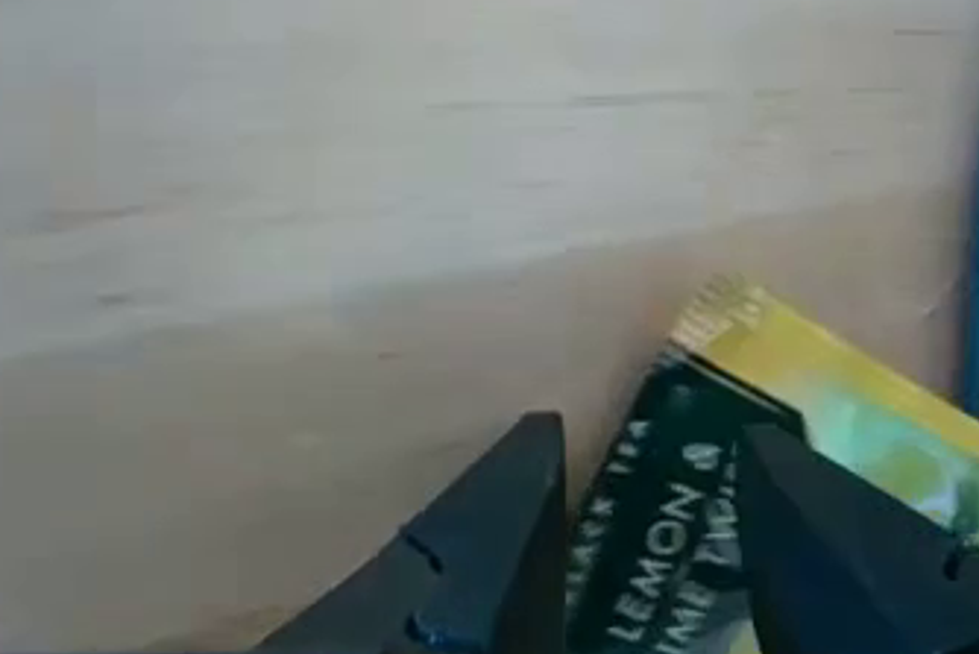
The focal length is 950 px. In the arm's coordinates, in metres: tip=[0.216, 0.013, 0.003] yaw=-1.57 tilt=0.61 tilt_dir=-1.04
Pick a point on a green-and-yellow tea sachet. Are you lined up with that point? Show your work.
Green-and-yellow tea sachet: pixel (874, 450)
Going straight down, the gripper lands at: (656, 460)
Offset right in the picture ≈ 0.031 m
Offset up in the picture ≈ -0.001 m
Picture right, in the arm's axes = (cos(yaw), sin(yaw)) = (cos(-1.57), sin(-1.57)) = (0.001, -1.000)
Picture up, in the arm's axes = (-sin(yaw), cos(yaw)) = (1.000, 0.001)
Move = offset right × picture right + offset up × picture up = 0.031 × (0.001, -1.000) + (-0.001) × (1.000, 0.001) = (-0.001, -0.031) m
Goal = tip + move = (0.216, 0.013) + (-0.001, -0.031) = (0.215, -0.018) m
Distance to move = √((-0.001)² + (-0.031)²) = 0.031 m
Lined up (within 0.02 m)? 0.031 ≥ 0.02, so no
